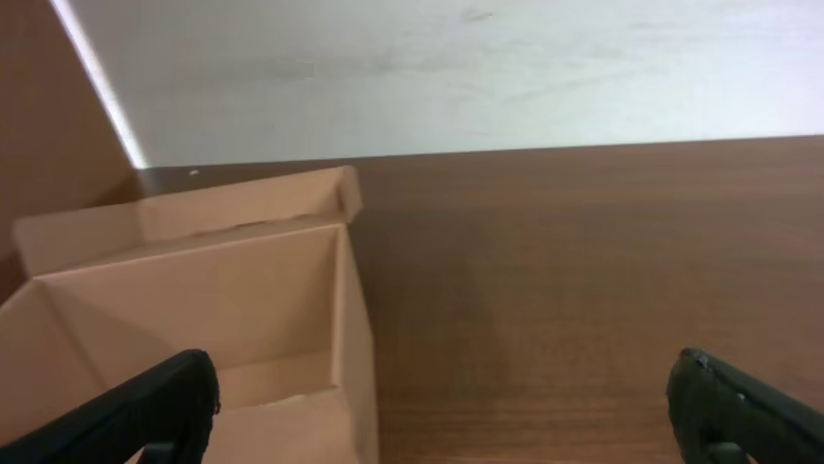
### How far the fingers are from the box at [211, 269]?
About 250 millimeters.

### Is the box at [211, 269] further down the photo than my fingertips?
No.

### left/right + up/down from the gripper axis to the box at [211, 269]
151 millimeters left; 94 millimeters down.

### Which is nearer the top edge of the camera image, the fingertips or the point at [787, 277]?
The point at [787, 277].

